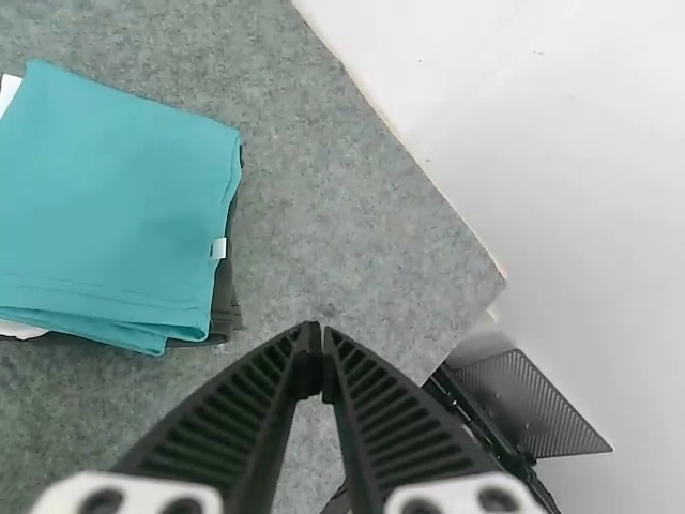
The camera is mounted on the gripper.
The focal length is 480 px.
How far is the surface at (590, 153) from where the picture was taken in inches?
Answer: 27 in
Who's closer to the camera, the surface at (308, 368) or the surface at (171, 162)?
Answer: the surface at (308, 368)
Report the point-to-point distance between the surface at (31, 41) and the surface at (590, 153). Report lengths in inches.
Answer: 26 in
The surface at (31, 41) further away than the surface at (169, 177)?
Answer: yes
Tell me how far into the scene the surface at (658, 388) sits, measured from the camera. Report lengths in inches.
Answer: 33 in
